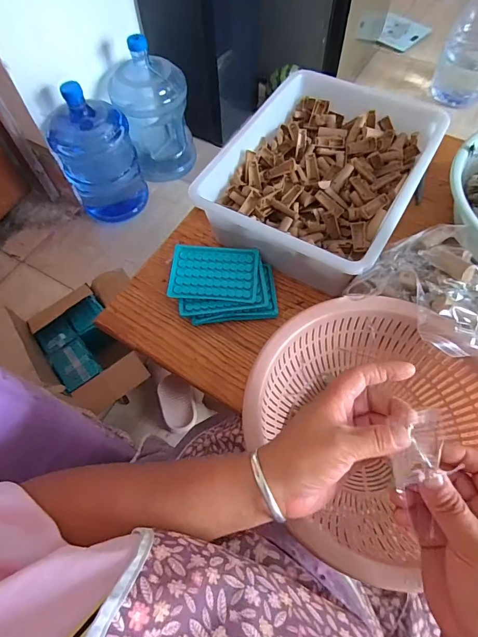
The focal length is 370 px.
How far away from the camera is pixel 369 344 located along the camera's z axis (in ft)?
1.62

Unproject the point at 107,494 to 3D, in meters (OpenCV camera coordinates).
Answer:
(-0.105, 0.141, 0.299)

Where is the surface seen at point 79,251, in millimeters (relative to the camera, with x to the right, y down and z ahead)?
(-558, -234, 1307)

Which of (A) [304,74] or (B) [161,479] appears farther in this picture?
(A) [304,74]

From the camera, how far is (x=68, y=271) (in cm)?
127.8

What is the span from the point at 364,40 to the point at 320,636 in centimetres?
216.4

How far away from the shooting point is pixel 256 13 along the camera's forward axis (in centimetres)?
130.6

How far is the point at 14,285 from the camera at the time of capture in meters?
1.24

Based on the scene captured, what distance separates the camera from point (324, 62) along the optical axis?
141.0cm

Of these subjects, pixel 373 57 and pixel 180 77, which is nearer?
pixel 180 77

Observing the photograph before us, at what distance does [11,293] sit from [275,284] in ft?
3.33

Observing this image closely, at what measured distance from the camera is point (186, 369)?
0.54m

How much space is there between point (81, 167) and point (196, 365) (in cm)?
98.8

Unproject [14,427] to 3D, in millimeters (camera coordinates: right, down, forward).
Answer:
(-235, 115, 391)

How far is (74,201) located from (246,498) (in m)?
1.36

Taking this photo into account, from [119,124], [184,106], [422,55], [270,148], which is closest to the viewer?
[270,148]

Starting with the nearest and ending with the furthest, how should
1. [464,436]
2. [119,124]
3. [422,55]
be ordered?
[464,436], [119,124], [422,55]

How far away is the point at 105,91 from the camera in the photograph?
117.0 cm

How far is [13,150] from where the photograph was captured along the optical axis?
49.20 inches

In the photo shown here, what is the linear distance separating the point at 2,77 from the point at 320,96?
850 millimetres

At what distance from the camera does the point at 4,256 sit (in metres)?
1.29

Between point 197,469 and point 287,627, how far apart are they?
4.53 inches
